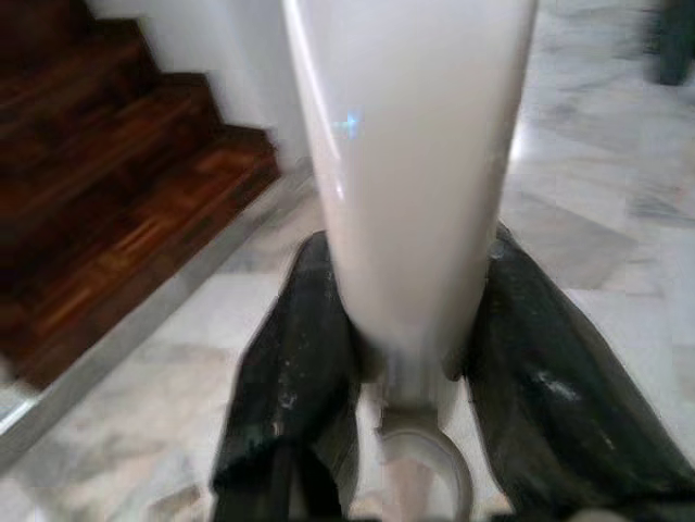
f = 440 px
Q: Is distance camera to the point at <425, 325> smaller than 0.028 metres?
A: no
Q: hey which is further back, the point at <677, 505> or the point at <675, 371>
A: the point at <675, 371>
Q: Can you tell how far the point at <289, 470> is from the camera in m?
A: 0.087 metres
